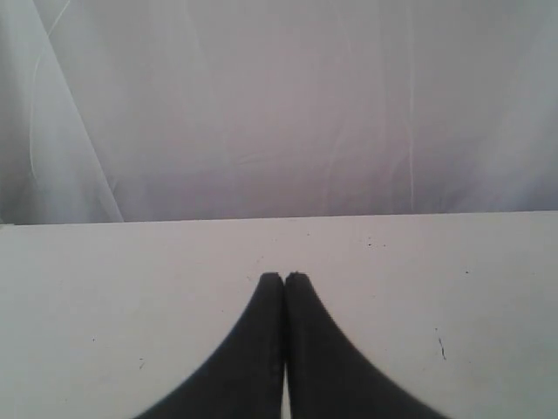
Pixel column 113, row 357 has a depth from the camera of 49.0 cm.
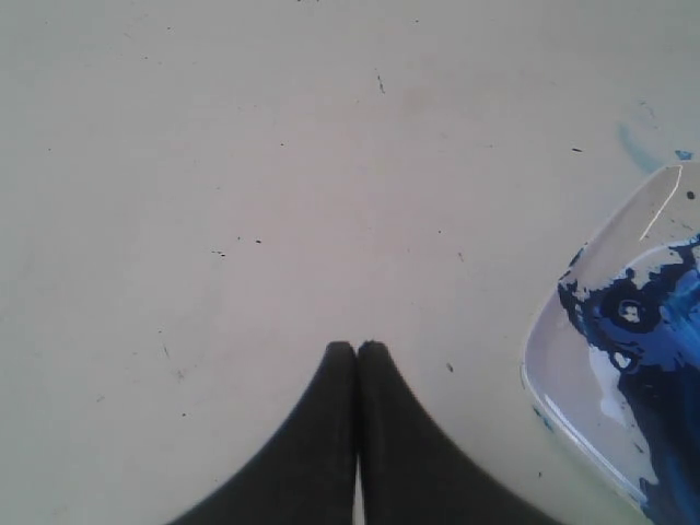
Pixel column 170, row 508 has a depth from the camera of 21.7 cm.
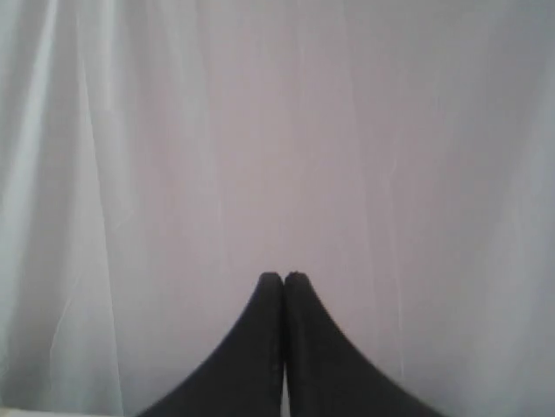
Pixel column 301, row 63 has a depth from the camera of 56.6 cm.
